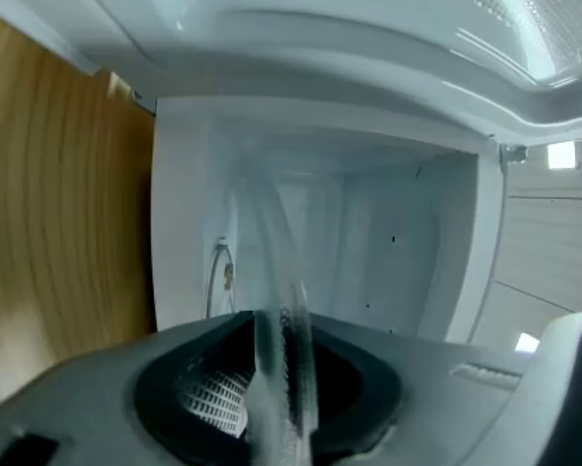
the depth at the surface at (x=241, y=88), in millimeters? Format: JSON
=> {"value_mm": 78}
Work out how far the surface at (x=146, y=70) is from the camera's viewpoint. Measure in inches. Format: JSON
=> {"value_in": 2.1}
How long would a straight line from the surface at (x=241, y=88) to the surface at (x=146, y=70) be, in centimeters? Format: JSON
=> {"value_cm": 4.1}
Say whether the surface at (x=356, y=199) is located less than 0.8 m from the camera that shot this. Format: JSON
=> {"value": true}
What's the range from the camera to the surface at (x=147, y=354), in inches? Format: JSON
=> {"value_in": 2.3}
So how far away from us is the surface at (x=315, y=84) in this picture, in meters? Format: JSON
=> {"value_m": 0.075}
